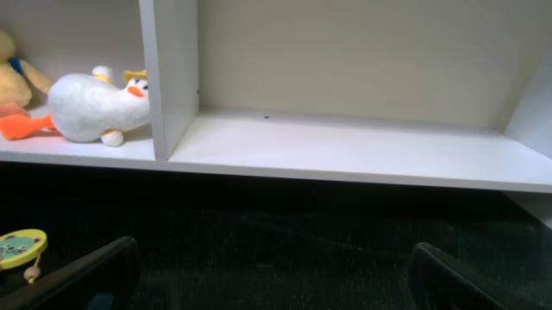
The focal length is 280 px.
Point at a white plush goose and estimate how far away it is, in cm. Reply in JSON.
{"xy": [90, 108], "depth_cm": 30.3}
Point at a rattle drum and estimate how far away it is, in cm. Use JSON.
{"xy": [21, 250], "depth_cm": 27.7}
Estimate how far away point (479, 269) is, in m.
0.32
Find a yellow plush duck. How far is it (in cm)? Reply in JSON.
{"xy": [15, 73], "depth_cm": 37.4}
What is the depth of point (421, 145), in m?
0.41
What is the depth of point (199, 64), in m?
0.45
